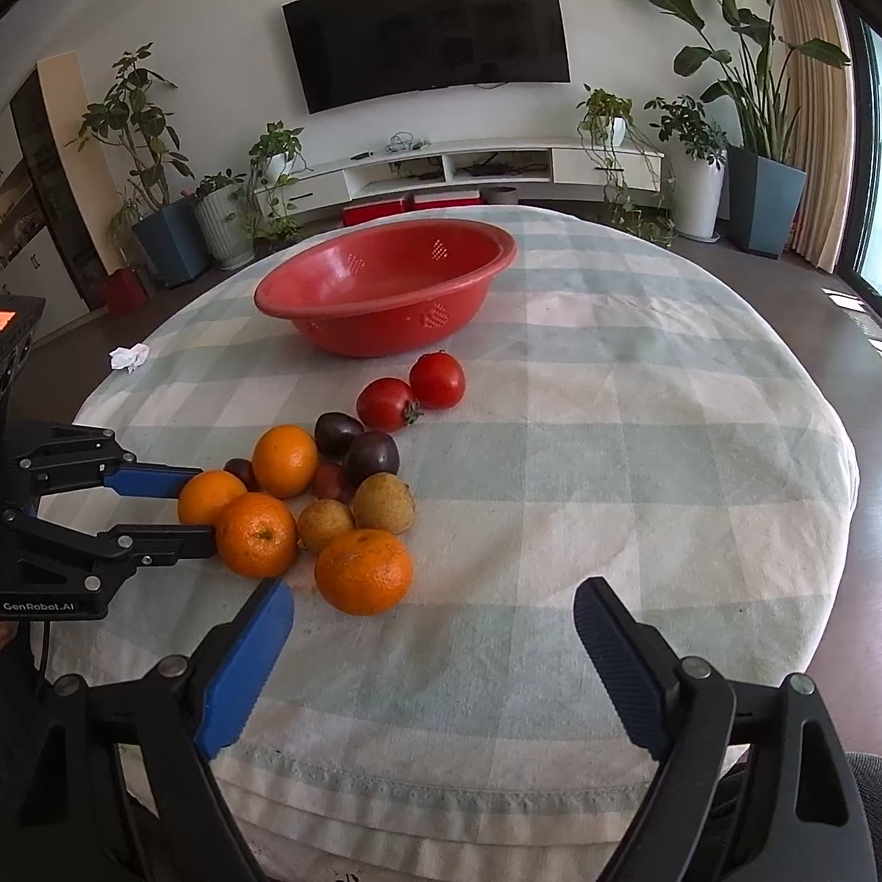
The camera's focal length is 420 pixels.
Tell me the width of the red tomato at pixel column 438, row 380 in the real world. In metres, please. 0.031 metres
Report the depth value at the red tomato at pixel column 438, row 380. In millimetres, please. 230 millimetres
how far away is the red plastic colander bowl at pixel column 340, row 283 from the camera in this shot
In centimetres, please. 34.2 centimetres
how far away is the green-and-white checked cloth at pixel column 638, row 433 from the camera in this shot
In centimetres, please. 20.9 centimetres
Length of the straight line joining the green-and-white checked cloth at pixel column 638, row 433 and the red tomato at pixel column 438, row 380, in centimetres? 11.6 centimetres
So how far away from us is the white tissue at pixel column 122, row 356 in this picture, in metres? 0.348 metres
